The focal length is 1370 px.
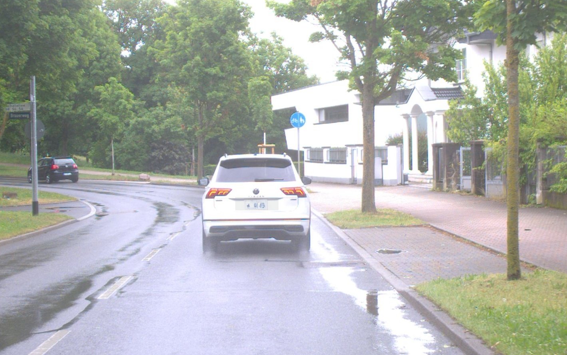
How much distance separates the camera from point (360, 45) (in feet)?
108

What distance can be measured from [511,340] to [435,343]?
104 centimetres

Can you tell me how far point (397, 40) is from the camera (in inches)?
1246

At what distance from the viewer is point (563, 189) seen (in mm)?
33592

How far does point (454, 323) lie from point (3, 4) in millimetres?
21760

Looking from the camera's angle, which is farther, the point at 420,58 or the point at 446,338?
the point at 420,58

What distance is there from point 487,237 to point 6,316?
12615 mm

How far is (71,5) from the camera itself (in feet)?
115

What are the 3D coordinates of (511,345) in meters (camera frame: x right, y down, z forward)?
(1.81, 1.33, 10.93)

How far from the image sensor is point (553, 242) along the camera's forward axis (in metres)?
23.2

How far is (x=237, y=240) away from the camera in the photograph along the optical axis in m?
21.8

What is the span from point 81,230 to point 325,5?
29.5 ft

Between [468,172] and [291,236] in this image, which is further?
[468,172]

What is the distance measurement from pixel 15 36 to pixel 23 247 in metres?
7.37

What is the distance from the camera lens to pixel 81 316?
45.7 feet

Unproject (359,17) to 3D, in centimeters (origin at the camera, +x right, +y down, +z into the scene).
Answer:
(167, -347, 3007)

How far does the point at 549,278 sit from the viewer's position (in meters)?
17.1

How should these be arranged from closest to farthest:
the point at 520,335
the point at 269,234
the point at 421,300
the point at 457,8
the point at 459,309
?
the point at 520,335 → the point at 459,309 → the point at 421,300 → the point at 269,234 → the point at 457,8

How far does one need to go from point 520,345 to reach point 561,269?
7.31m

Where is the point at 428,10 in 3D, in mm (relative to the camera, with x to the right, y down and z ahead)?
(3433, -3920, 32441)

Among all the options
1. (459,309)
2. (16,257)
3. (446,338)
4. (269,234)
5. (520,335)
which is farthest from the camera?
(16,257)

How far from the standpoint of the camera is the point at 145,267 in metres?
20.9

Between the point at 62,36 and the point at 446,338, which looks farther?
the point at 62,36
